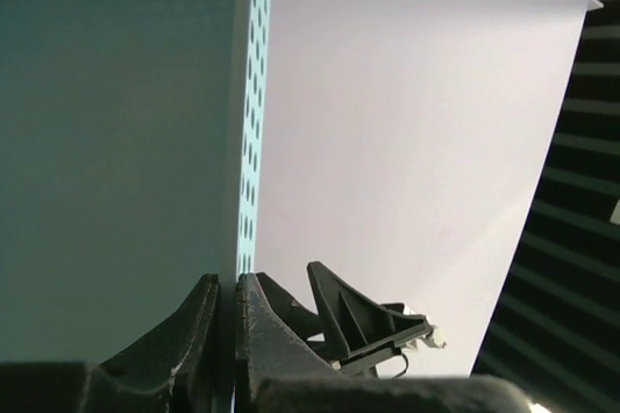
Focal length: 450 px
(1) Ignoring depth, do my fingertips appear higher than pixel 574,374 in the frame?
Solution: Yes.
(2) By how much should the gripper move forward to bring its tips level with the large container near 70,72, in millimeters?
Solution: About 123 mm.
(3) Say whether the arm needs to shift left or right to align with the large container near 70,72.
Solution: Left.
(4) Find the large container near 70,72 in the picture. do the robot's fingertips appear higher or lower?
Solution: Lower.
